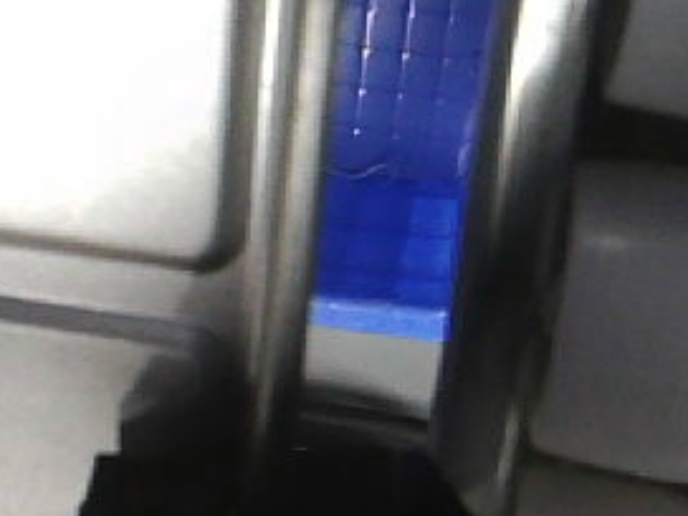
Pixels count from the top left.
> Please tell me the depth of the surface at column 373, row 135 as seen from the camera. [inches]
23.5
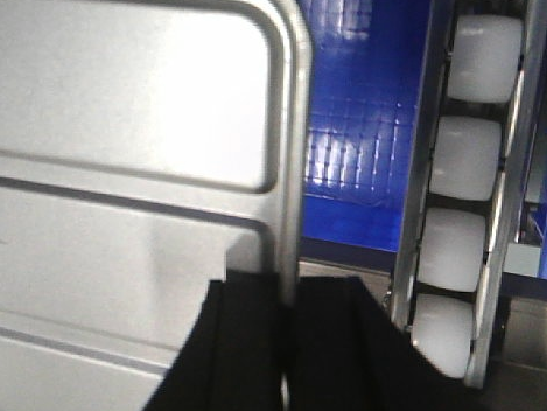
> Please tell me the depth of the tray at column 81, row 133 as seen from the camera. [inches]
5.3
